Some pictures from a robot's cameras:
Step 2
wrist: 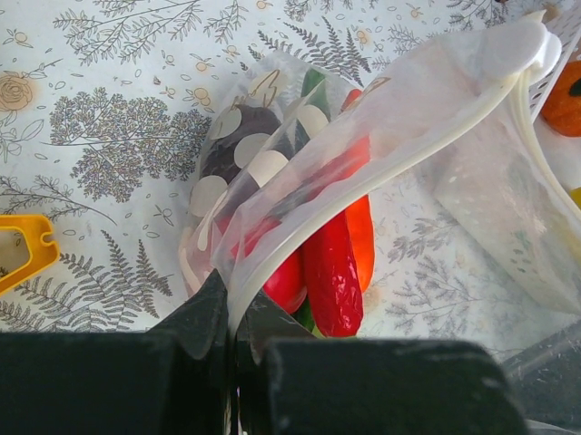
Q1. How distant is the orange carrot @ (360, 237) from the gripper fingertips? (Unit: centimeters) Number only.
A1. 12.3

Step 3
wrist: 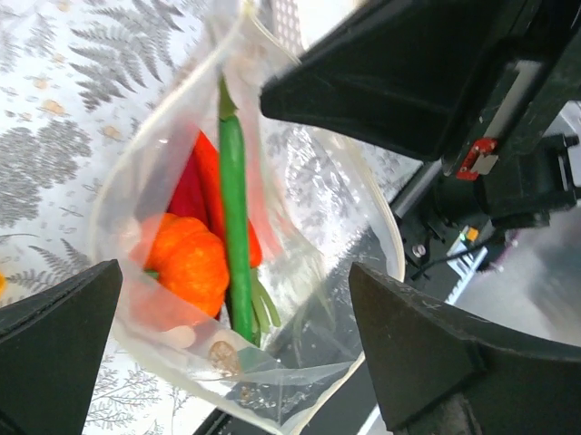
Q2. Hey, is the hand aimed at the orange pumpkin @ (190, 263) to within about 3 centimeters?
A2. no

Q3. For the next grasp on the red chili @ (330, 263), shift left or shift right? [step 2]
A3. right

